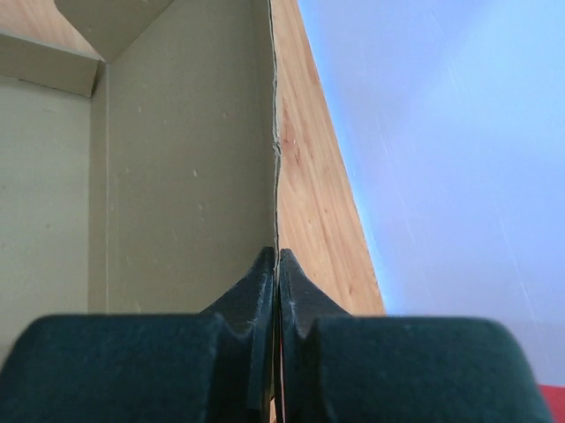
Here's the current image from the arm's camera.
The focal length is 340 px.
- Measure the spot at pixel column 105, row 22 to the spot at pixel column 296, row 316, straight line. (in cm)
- I get 31.2 cm.
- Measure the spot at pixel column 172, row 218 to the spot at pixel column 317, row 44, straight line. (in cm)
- I get 64.3 cm.
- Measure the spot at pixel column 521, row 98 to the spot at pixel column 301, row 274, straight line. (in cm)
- I get 55.5 cm.
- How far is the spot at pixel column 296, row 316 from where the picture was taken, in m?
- The depth is 0.077 m.
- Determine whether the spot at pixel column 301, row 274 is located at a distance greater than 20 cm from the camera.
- No.
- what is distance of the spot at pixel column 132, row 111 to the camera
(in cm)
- I'd estimate 28.8 cm.
